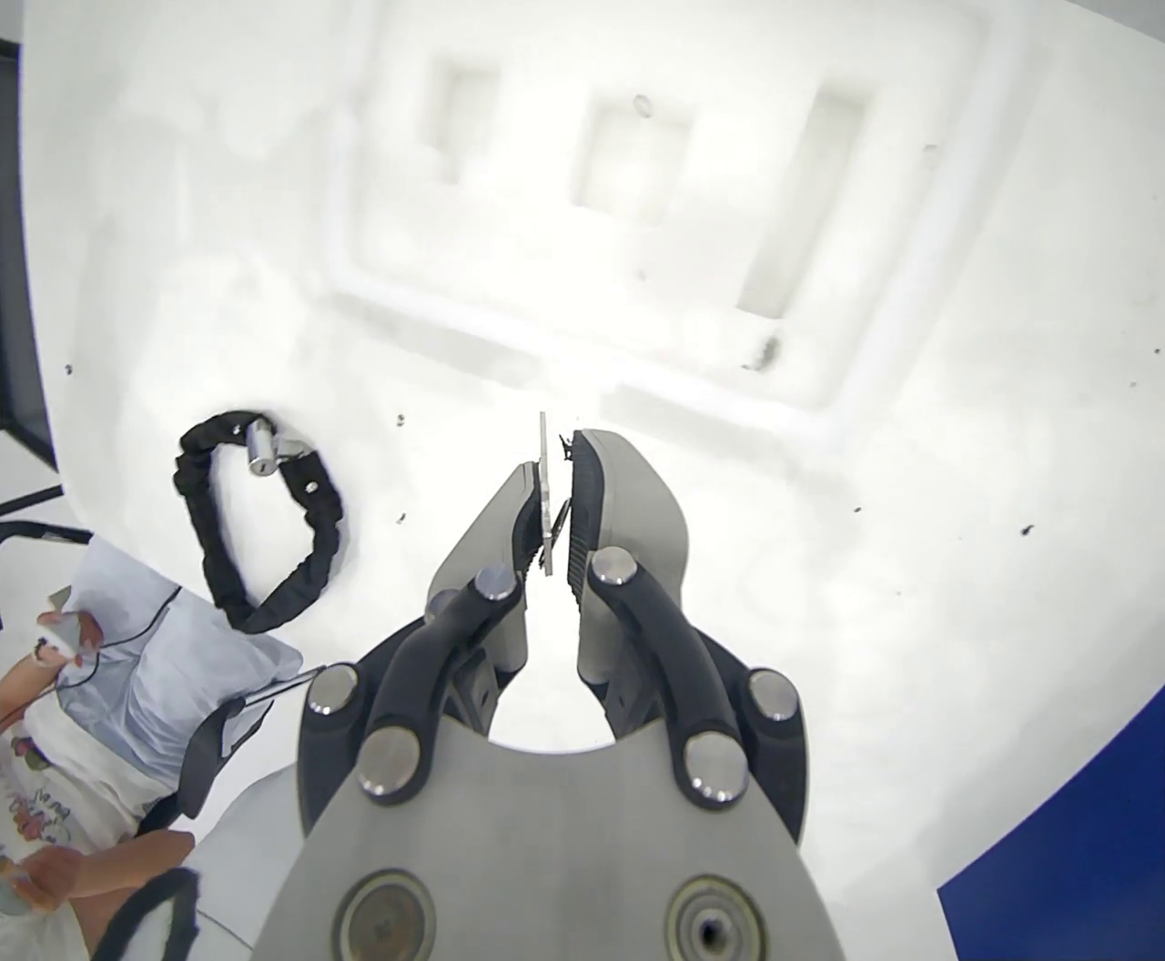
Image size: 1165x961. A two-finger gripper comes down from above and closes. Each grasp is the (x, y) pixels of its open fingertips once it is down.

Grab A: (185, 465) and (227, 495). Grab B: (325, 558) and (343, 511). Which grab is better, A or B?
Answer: A

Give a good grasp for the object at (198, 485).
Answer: [[295, 553], [341, 586]]

